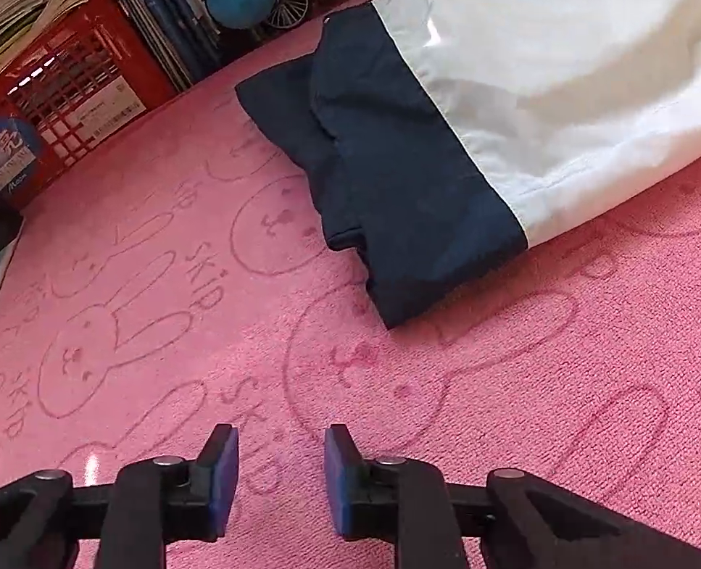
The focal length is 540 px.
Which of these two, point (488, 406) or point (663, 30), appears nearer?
point (488, 406)

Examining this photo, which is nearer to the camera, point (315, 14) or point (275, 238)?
point (275, 238)

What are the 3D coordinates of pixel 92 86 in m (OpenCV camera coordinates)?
(-0.231, -0.185, 0.433)

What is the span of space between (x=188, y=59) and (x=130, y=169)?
14.1 cm

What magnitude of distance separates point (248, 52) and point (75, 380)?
1.196 ft

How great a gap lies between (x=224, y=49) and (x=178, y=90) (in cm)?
5.9

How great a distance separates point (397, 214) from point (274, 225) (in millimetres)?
92

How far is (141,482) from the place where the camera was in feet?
0.292

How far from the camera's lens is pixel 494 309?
7.14 inches

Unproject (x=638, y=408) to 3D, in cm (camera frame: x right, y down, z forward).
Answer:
(8.4, 3.4, 13.8)

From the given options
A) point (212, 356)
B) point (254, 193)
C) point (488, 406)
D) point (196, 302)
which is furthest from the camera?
point (254, 193)

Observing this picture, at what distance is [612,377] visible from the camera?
0.485 ft

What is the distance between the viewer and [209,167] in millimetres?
339

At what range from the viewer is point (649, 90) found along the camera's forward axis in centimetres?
19.1

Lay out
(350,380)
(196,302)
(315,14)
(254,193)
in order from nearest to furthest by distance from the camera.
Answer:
(350,380)
(196,302)
(254,193)
(315,14)

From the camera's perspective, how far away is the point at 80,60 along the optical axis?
0.416 m

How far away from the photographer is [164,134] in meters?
0.417

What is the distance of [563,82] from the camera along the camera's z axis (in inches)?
7.96

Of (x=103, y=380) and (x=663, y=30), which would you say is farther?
(x=103, y=380)

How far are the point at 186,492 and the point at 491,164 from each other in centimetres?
16.4

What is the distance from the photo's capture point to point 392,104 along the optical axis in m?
0.236

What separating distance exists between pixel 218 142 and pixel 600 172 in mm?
262

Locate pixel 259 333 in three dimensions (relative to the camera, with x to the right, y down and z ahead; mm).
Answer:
(-37, 20, 218)
